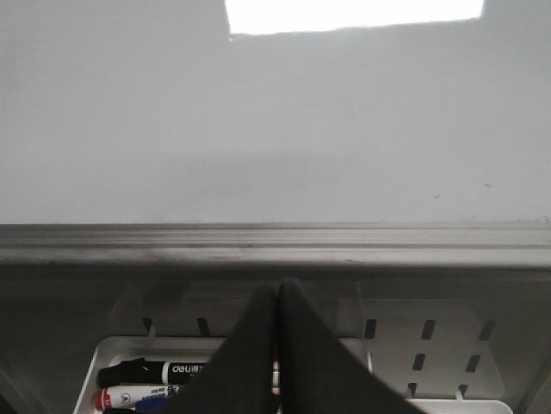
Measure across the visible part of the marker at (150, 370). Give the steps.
Actual size ≈ 1.4 cm
Edges: (150, 362), (151, 383)
Size in pixels = √((151 − 150)² + (383 − 362)²) = 21 px
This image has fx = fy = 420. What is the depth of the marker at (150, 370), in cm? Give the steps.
Depth = focal length × actual size ÷ size in pixels = 420 × 1.4 ÷ 21 = 28.0 cm
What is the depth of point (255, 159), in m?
0.20
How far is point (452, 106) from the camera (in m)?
0.20
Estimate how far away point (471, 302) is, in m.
0.23
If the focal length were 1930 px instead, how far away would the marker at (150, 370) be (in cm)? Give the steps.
Depth = focal length × actual size ÷ size in pixels = 1930 × 1.4 ÷ 21 = 128.7 cm
